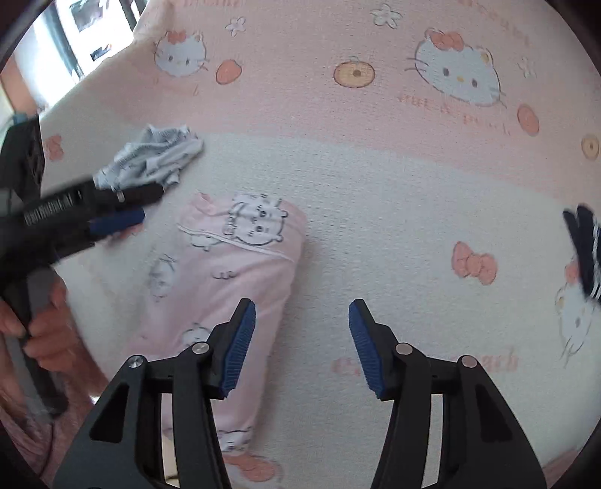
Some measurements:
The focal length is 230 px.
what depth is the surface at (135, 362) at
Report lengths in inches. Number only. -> 2.5
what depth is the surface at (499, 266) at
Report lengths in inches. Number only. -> 7.5
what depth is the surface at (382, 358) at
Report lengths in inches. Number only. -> 2.8
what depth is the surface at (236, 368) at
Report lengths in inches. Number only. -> 3.1
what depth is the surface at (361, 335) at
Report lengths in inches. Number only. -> 3.7
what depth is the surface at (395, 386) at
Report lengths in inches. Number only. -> 2.4
